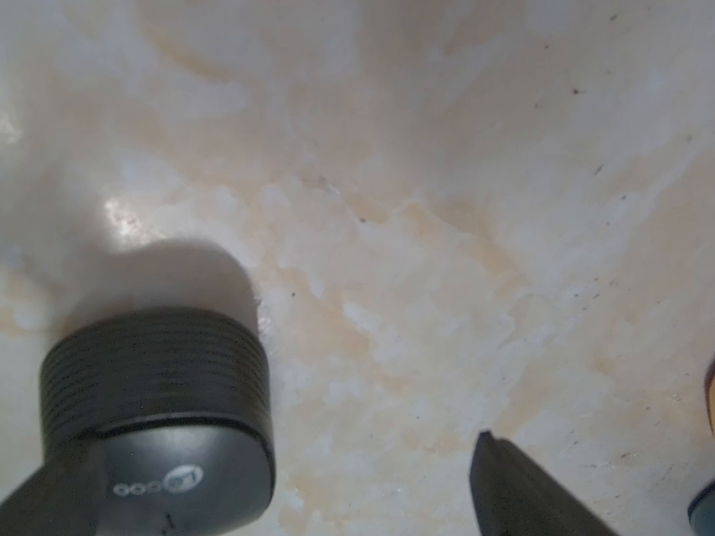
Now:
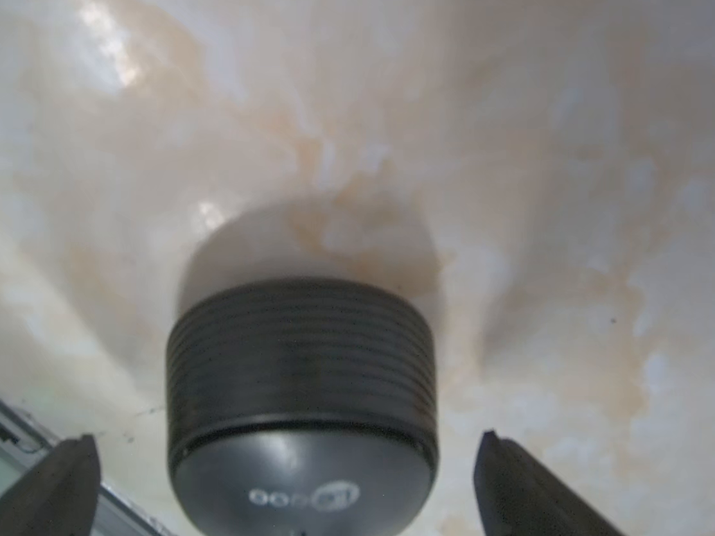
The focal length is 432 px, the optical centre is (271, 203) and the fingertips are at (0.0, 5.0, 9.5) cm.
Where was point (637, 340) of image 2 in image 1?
[324, 299]
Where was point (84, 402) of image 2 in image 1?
out of view
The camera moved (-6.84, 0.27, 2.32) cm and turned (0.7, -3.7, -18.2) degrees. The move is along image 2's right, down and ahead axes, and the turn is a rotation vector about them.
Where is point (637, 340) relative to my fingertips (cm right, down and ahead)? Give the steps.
Match in image 1: (324, 299)
Lens distortion: small
Without the rotation = (324, 299) rotated by (-0.7, 3.7, 18.2) degrees = (318, 322)
Shift in x = 318 - 637 = -319 px
Pixels from centre = 318 - 271 = 47 px
Depth = (focal length * move right - pixels from centre * move ahead) / shift = (432 * (-6.84) - 47 * 2.32) / (-319) = (-2954.88 - 109.04) / (-319) = -3063.92 / (-319) = 9.6 cm
Right of the camera ~ 8.1 cm
Down from the camera ~ 2.8 cm
From the fingertips = (right, down, depth) - fingertips = (8.1, 2.8, 9.6) - (0.0, 5.0, 9.5) = (8.1, -2.2, 0.1) cm
Would closing now pinch that exact spot? no
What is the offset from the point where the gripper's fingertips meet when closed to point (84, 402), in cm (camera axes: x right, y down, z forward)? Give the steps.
Match in image 1: out of view, so can't triangulate
Estimated depth ~ 10.9 cm
Right of the camera ~ -4.7 cm
Down from the camera ~ 4.7 cm
From the fingertips = (right, down, depth) - fingertips = (-4.7, 4.7, 10.9) - (0.0, 5.0, 9.5) = (-4.7, -0.3, 1.4) cm
Would closing now pinch that exact spot? maybe
